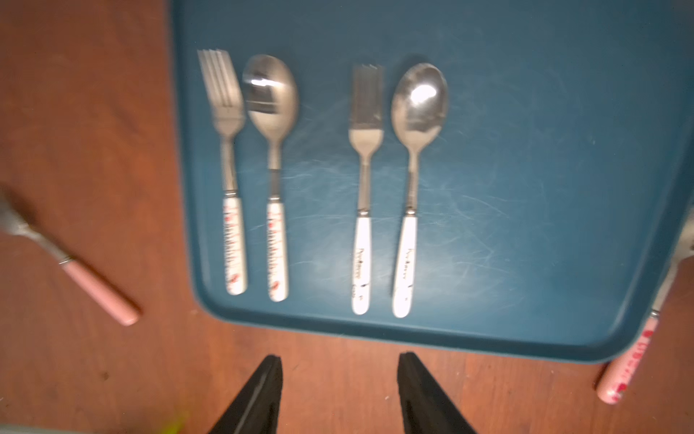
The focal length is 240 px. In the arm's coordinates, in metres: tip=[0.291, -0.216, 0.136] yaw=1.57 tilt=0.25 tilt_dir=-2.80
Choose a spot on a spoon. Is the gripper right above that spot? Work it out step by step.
Spoon: pixel (420, 100)
Where the gripper would land: (355, 250)
Gap right in the image ≈ 0.045 m
Gap up in the image ≈ 0.106 m
Image right, in the arm's axes = (cos(yaw), sin(yaw)) = (cos(1.57), sin(1.57)) = (0.001, 1.000)
Image up, in the arm's axes = (-sin(yaw), cos(yaw)) = (-1.000, 0.001)
Move = gap right · image right + gap up · image up = 0.045 · (0.001, 1.000) + 0.106 · (-1.000, 0.001) = (-0.106, 0.045) m
Target = tip + move = (0.291, -0.216) + (-0.106, 0.045) = (0.185, -0.171) m
Length of the move = √((-0.106)² + 0.045²) = 0.115 m
Lined up (within 0.02 m)? 0.115 ≥ 0.02, so no
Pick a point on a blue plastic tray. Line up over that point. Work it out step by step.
Blue plastic tray: pixel (557, 175)
Where the gripper would land: (355, 250)
Gap right in the image ≈ 0.150 m
Gap up in the image ≈ 0.057 m
Image right, in the arm's axes = (cos(yaw), sin(yaw)) = (cos(1.57), sin(1.57)) = (0.001, 1.000)
Image up, in the arm's axes = (-sin(yaw), cos(yaw)) = (-1.000, 0.001)
Move = gap right · image right + gap up · image up = 0.150 · (0.001, 1.000) + 0.057 · (-1.000, 0.001) = (-0.057, 0.150) m
Target = tip + move = (0.291, -0.216) + (-0.057, 0.150) = (0.234, -0.066) m
Length of the move = √((-0.057)² + 0.150²) = 0.160 m
Lined up already (within 0.02 m)? 0.160 ≥ 0.02, so no
